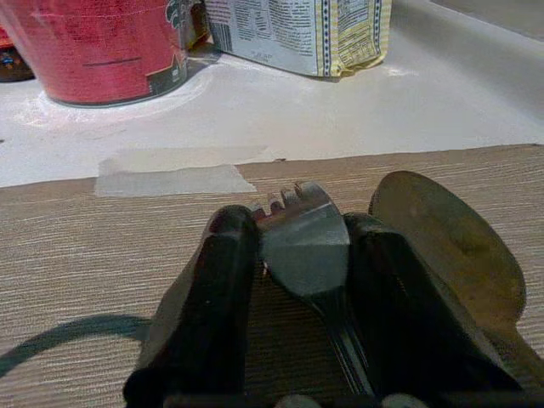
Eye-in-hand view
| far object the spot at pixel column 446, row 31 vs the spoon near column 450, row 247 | spot at pixel column 446, row 31 |
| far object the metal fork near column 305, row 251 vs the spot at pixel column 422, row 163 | spot at pixel column 422, row 163 |
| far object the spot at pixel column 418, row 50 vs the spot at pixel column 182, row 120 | spot at pixel column 418, row 50 |
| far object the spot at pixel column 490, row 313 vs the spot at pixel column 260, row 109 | spot at pixel column 260, row 109 |
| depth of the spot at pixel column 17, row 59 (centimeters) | 25.4 |
